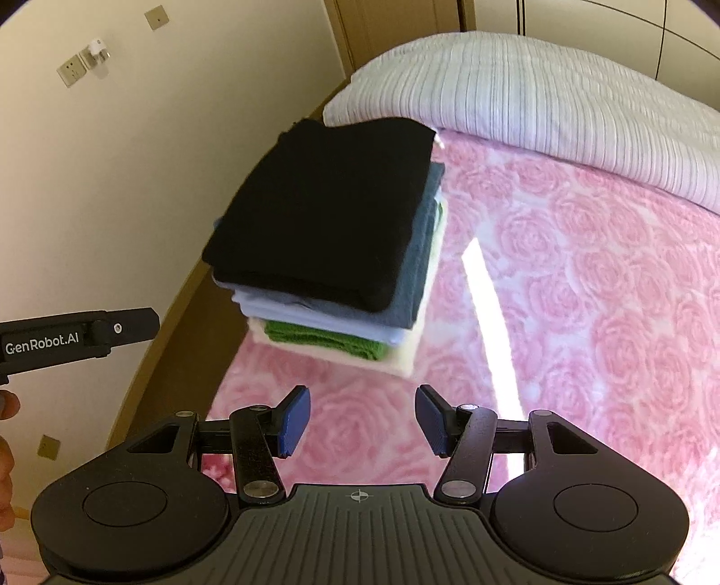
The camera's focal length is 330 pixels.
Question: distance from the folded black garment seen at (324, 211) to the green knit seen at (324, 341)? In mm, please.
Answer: 160 mm

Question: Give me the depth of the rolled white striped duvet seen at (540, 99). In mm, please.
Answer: 519 mm

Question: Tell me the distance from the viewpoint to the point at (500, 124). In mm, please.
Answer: 569 mm

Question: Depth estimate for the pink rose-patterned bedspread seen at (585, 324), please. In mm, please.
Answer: 411 mm

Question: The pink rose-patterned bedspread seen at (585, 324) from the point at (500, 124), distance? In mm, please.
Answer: 439 mm

